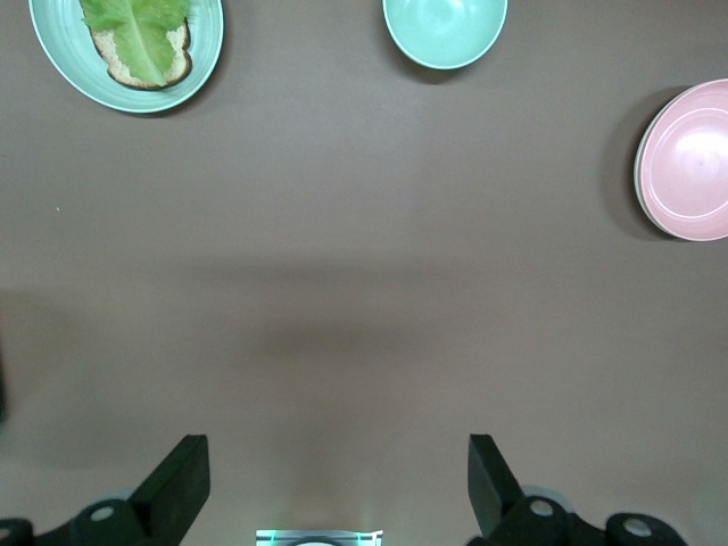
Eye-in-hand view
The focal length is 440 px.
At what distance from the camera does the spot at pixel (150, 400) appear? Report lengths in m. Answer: 0.608 m
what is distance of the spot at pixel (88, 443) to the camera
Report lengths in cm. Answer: 61.7 cm
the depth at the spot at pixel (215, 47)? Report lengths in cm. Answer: 49.0 cm
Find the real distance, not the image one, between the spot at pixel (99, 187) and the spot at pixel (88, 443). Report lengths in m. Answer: 0.360 m
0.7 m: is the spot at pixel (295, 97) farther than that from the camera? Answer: nope
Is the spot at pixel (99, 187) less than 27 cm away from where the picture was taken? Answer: nope
